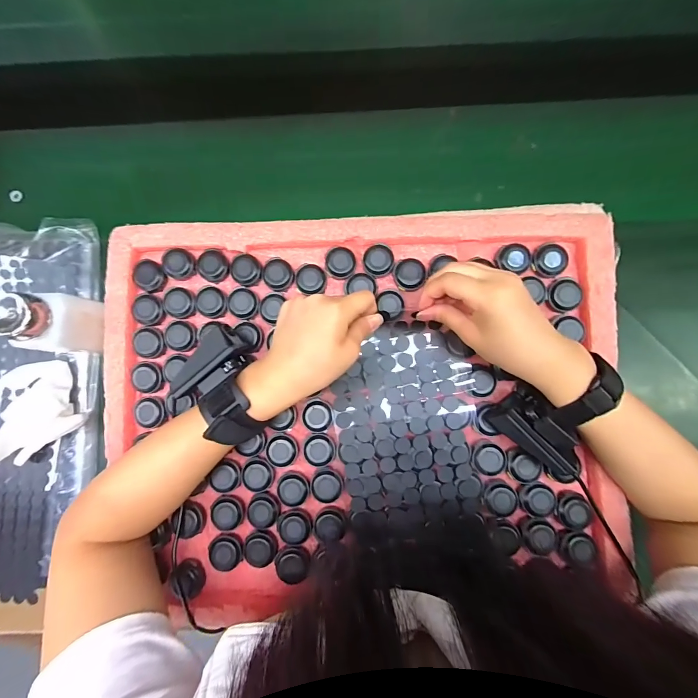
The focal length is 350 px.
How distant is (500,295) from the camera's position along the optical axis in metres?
0.241

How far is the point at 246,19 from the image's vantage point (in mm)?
516

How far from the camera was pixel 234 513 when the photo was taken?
31.7 cm

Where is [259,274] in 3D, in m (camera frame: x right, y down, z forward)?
(-0.084, -0.071, 0.330)

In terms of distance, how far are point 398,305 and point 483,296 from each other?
0.090 metres

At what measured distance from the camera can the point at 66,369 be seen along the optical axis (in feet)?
1.296

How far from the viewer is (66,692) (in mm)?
200

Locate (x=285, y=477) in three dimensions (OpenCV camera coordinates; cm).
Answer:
(-5.8, 11.7, 31.7)

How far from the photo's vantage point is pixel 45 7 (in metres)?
0.528

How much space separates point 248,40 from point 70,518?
661mm

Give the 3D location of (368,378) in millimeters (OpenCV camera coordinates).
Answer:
(18, 27, 313)

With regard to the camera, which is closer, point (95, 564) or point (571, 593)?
point (95, 564)

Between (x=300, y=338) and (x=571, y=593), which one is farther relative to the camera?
(x=571, y=593)

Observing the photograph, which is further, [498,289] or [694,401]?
[694,401]

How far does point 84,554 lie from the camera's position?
0.863 feet

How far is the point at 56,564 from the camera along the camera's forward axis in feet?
0.860

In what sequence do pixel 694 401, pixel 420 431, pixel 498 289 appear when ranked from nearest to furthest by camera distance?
pixel 498 289 → pixel 420 431 → pixel 694 401

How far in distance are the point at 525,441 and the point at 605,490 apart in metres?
0.092

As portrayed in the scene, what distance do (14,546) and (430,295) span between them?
1.715 ft

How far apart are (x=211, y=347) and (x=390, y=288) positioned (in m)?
0.168

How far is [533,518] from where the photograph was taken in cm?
30.3

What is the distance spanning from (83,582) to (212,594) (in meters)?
0.107

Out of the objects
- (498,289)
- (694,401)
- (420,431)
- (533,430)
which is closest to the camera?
(498,289)
